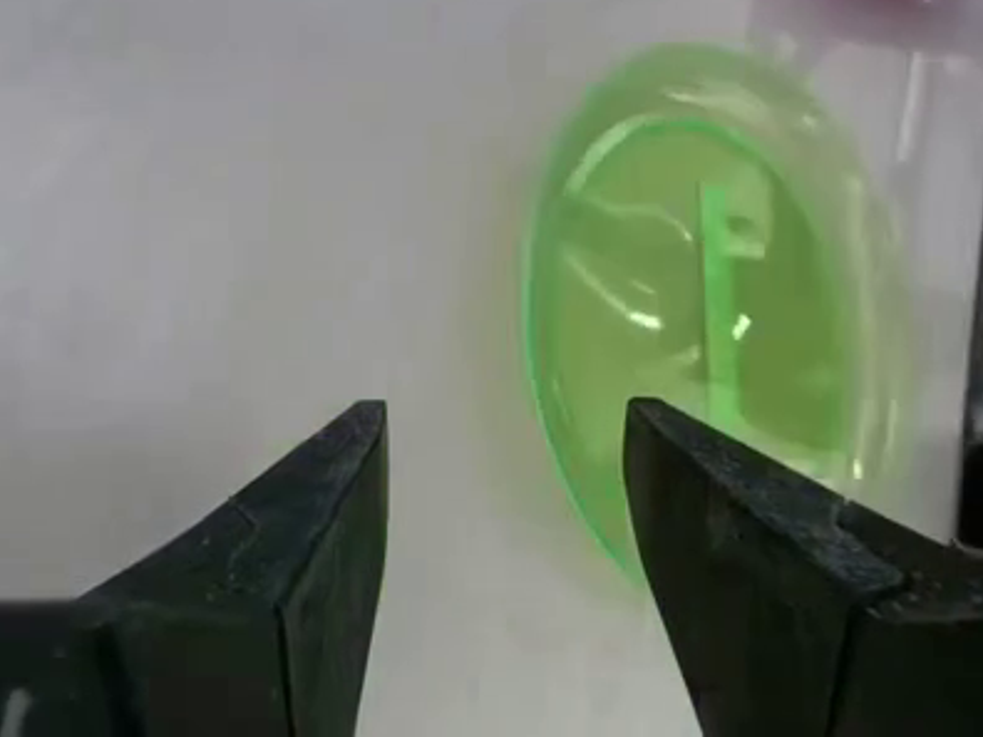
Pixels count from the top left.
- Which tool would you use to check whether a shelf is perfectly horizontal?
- A spirit level
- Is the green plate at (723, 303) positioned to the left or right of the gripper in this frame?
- right
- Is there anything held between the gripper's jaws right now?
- No, nothing between them
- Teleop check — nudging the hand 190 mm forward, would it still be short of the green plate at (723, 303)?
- no
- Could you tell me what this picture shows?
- Two dark gripper jaws are open over a pale surface, with a shiny green dish-like object on the right and a blurry pinkish-red patch in the top right corner.
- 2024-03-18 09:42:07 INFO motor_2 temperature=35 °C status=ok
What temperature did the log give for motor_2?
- 35 °C
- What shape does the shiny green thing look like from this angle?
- It looks like a rounded oval.
